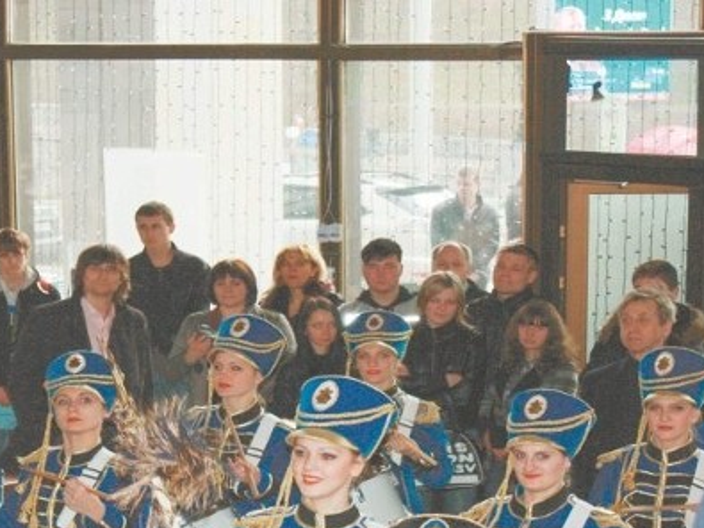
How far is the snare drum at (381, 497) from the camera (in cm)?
758.2
